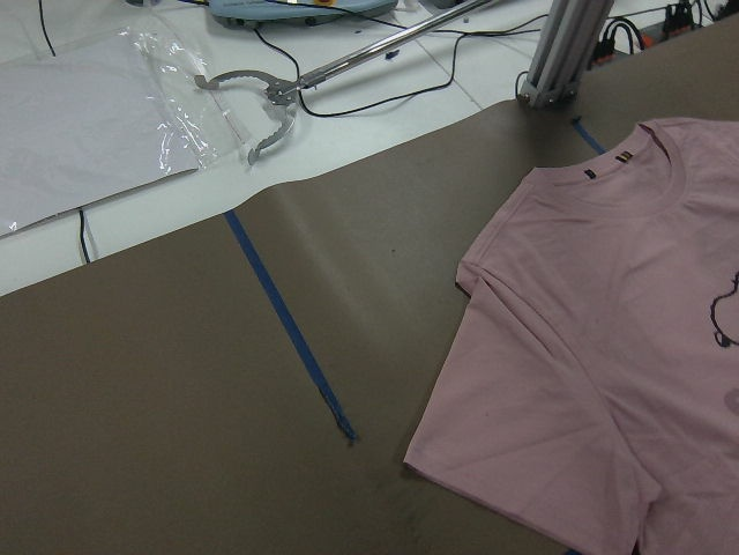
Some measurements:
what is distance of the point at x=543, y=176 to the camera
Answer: 20.4 inches
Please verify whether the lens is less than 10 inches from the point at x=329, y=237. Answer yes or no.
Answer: No
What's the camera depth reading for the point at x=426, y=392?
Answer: 15.9 inches
